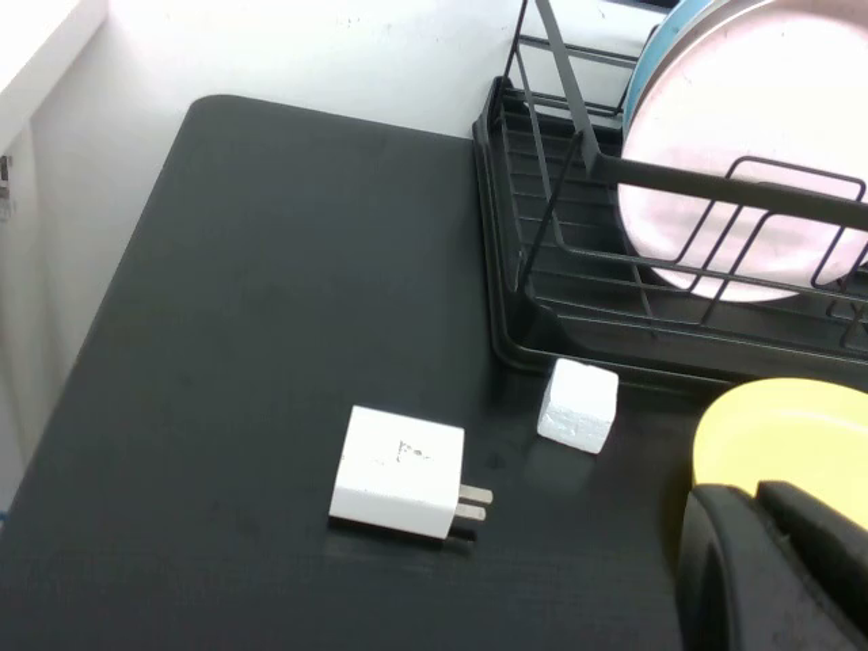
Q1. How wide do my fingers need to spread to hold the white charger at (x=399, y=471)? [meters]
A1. It measures about 0.049 m.

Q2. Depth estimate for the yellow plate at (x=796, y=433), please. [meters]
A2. Looks like 0.473 m.

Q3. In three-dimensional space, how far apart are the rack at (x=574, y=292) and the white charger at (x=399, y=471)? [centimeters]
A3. Approximately 21.7 cm.

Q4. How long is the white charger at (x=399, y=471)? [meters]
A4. close to 0.070 m

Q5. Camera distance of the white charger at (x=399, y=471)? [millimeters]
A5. I'd estimate 355 mm.

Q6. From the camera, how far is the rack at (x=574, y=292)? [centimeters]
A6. Looks like 52.3 cm.

